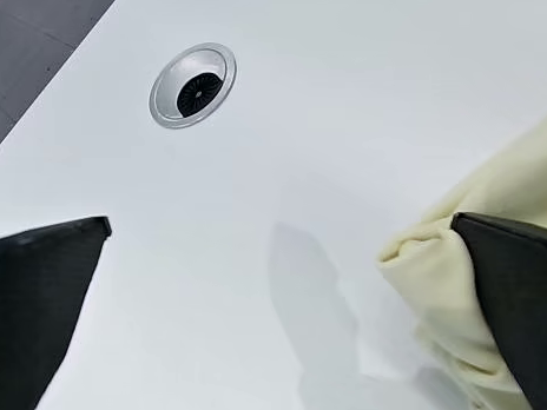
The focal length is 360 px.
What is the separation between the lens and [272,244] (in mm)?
164

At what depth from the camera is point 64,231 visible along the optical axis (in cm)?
8.7

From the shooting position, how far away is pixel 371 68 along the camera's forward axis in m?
0.181

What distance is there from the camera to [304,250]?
0.155 m

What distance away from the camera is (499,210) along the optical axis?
0.314ft

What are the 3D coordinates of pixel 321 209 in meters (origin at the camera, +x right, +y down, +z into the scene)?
(0.022, 0.002, 0.160)

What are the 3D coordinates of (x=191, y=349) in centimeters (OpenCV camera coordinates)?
(-3.6, 6.4, 16.0)

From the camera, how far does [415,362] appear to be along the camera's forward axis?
0.117 meters

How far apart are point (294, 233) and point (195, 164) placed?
8.1 cm

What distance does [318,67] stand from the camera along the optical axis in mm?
199

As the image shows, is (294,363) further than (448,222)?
Yes

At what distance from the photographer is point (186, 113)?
9.15 inches

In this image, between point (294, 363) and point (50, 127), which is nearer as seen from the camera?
point (294, 363)

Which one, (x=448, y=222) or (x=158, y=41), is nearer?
(x=448, y=222)

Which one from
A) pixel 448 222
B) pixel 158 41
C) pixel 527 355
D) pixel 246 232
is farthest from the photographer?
pixel 158 41

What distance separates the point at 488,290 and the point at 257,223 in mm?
112

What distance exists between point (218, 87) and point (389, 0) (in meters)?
0.110

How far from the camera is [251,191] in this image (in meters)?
0.183

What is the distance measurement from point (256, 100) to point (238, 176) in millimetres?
49

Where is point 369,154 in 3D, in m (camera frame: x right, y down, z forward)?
(0.044, -0.023, 0.160)

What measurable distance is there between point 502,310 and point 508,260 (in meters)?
0.011

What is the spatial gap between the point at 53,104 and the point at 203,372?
0.887 ft

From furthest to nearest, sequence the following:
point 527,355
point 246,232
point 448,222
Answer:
point 246,232 → point 448,222 → point 527,355
